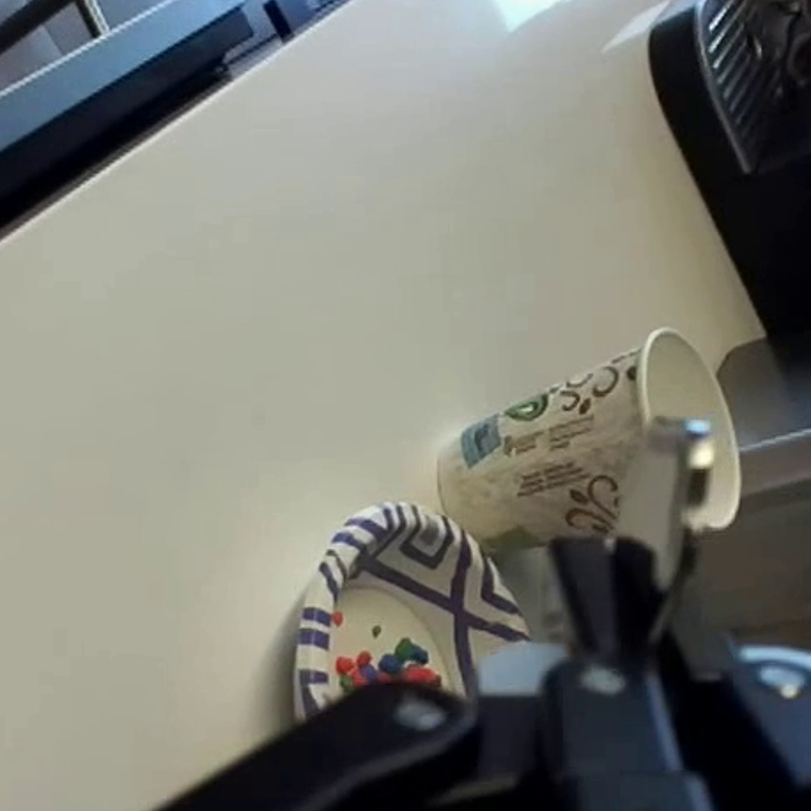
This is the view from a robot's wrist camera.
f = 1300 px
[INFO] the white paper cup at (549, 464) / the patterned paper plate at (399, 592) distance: 8.4 centimeters
